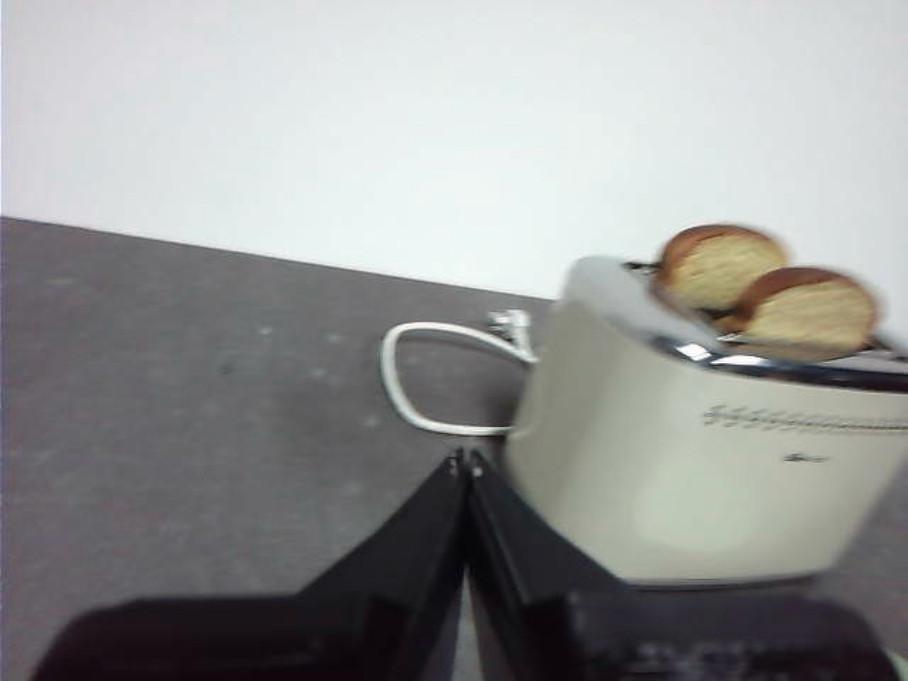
If you rotated this photo by 180 degrees, would the bread at (812, 305) be the higher of the two, compared with the cream toaster at (691, 454)? Answer: no
Measuring sideways from the bread at (812, 305), which edge of the frame, right or left, could a ruler reach only in the longest distance? Answer: left
